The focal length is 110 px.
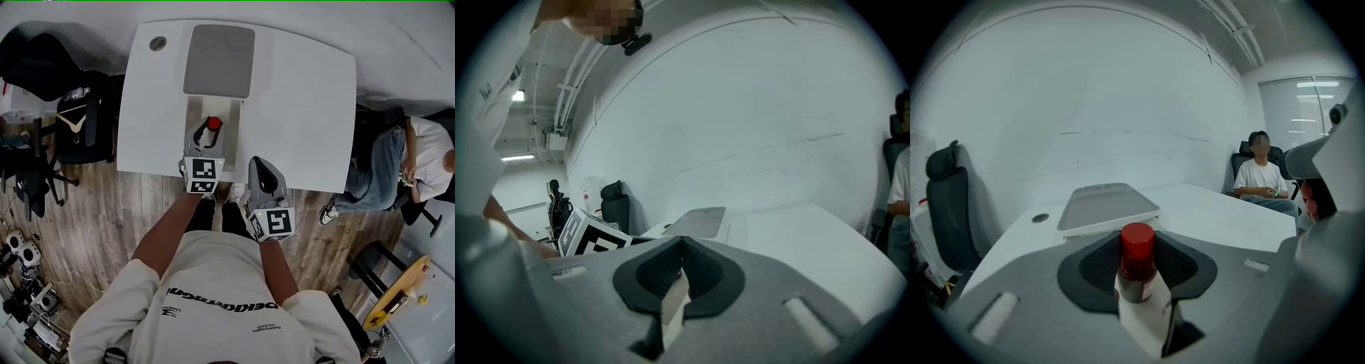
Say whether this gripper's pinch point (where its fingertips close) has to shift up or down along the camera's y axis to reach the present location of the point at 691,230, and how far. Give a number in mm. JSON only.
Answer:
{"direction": "down", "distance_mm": 106}

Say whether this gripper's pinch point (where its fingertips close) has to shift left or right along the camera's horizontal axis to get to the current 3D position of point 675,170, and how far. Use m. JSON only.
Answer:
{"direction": "left", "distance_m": 0.042}

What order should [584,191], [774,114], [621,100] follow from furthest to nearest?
[584,191]
[621,100]
[774,114]

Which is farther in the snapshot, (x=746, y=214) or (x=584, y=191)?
(x=584, y=191)

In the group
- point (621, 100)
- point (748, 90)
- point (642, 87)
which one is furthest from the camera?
point (621, 100)

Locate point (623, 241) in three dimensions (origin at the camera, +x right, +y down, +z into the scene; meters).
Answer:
(-0.073, 0.072, 0.111)

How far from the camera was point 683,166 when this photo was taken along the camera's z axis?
659 millimetres

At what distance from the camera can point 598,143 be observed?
3.870ft

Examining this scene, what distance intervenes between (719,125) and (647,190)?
679 mm

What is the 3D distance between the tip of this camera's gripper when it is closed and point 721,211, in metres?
0.391

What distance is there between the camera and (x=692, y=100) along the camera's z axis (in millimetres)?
570

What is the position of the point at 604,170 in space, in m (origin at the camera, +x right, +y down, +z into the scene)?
(-0.998, -0.151, 1.166)

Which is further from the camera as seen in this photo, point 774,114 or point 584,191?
point 584,191

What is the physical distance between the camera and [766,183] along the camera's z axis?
0.456m

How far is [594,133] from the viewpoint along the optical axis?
4.102 ft

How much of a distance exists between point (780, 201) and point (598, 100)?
2389 mm

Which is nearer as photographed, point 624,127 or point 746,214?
point 746,214

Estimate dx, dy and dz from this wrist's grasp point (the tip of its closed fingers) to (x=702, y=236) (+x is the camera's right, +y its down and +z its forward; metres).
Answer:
(0.062, 0.101, 0.173)

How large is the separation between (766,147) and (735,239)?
448 millimetres

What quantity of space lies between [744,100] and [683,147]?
1.450 feet

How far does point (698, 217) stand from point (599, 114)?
1.804 metres

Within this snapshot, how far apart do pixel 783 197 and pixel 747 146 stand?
0.320 m

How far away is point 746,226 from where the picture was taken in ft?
1.335

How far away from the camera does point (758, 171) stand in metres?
0.467

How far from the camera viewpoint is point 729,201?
0.557 meters

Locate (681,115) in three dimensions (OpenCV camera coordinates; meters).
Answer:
(-0.012, -0.425, 0.617)

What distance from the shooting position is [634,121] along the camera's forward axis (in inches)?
31.95
